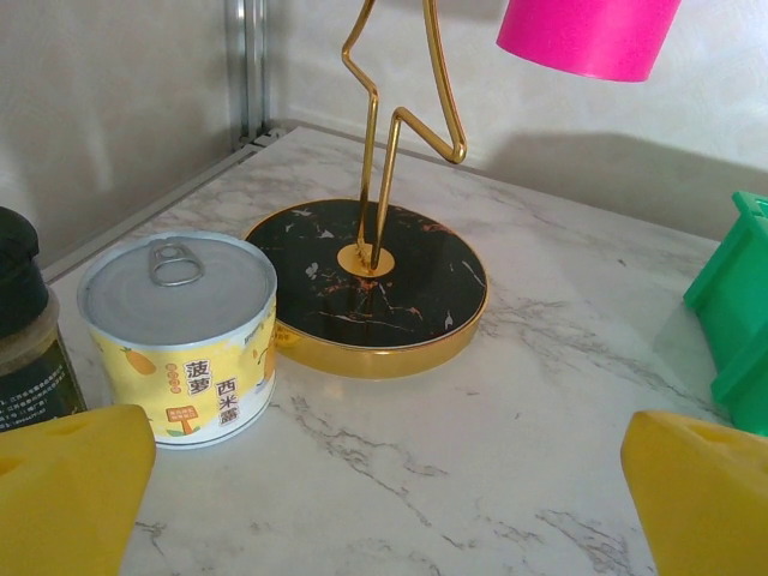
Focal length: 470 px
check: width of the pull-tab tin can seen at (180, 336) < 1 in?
no
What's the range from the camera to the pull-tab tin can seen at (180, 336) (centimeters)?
16.8 cm
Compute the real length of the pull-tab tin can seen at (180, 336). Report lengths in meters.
0.095 m
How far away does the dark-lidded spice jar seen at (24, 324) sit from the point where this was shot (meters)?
0.137 m
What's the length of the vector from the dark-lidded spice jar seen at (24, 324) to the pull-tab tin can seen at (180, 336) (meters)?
0.046 m
